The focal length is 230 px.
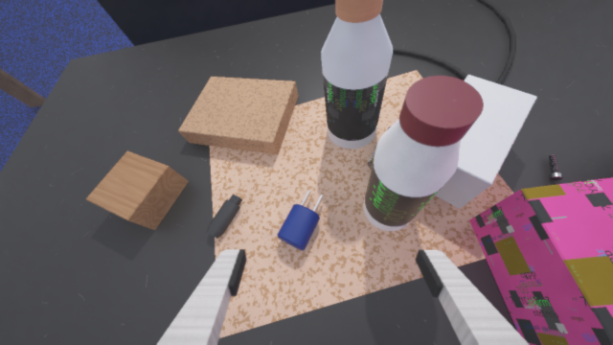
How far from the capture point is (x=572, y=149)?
21.6cm

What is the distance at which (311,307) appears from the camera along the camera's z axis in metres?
0.18

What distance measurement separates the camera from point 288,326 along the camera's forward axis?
0.588 feet

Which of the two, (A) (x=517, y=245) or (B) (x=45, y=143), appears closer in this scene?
(A) (x=517, y=245)

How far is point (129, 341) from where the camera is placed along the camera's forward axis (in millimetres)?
189

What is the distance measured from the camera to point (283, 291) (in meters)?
0.19

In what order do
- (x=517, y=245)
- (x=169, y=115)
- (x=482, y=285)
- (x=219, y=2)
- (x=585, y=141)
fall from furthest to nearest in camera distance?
1. (x=219, y=2)
2. (x=169, y=115)
3. (x=585, y=141)
4. (x=482, y=285)
5. (x=517, y=245)

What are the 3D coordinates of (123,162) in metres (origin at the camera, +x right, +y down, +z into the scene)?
(-0.189, -0.010, 0.236)

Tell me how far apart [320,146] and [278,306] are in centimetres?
15.9

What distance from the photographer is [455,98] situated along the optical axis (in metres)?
0.10

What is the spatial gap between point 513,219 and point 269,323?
0.19m

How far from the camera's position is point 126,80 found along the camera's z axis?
0.37 metres

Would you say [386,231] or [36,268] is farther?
[36,268]

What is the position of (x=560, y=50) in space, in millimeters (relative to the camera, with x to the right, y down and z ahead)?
(306, -147, 275)

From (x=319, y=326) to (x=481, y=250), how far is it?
0.470 ft

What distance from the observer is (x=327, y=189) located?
0.754ft

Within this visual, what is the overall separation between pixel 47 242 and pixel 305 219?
0.28 m
